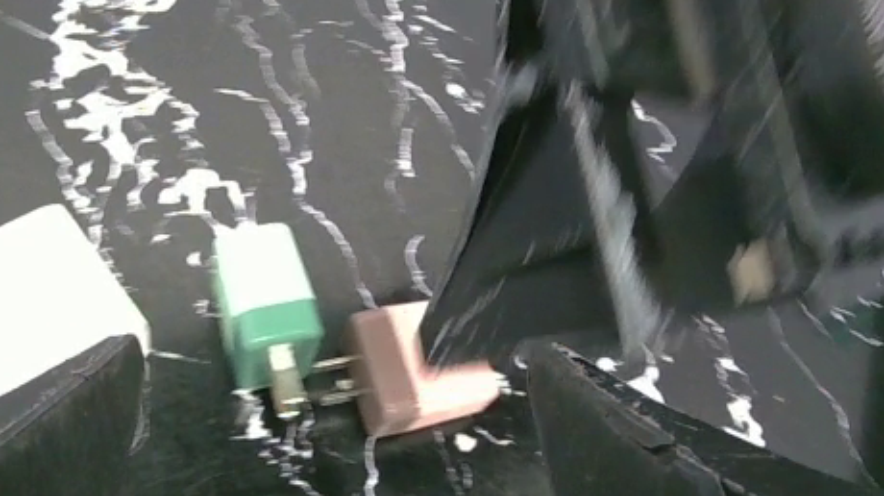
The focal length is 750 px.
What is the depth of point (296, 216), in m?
0.308
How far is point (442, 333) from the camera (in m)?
0.205
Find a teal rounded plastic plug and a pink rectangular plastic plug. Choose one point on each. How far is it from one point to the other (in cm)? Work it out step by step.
Teal rounded plastic plug: at (262, 289), depth ~ 24.3 cm
Pink rectangular plastic plug: at (408, 395), depth ~ 25.1 cm
Gap across the image ~ 6.0 cm
Depth gap = 25.1 - 24.3 = 0.8 cm
Distance = sqrt(gap across the image**2 + depth gap**2) = sqrt(6.0**2 + 0.8**2) = 6.1 cm
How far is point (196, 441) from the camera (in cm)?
25.6
